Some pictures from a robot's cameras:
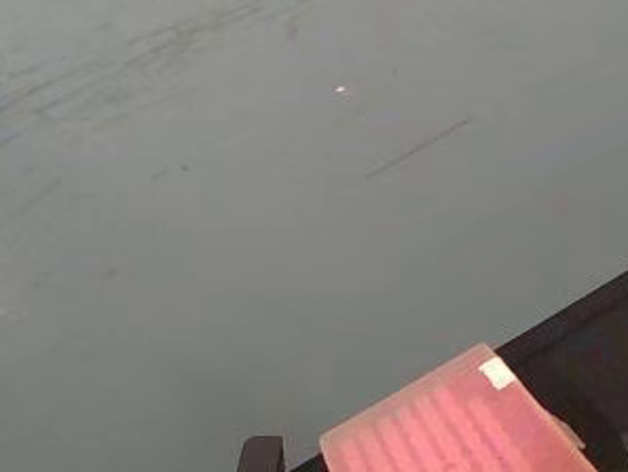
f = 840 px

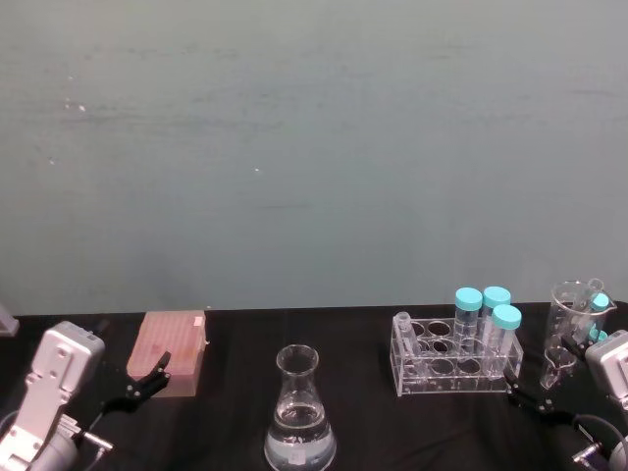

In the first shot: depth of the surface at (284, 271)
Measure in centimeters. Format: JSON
{"result_cm": 76.6}
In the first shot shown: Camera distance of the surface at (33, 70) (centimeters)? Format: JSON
{"result_cm": 66.1}
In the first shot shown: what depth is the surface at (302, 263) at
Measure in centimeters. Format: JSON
{"result_cm": 76.8}
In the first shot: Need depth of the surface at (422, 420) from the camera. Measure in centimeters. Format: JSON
{"result_cm": 31.4}
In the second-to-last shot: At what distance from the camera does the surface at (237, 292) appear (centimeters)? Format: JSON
{"result_cm": 76.2}
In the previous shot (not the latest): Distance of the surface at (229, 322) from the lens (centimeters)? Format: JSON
{"result_cm": 76.9}
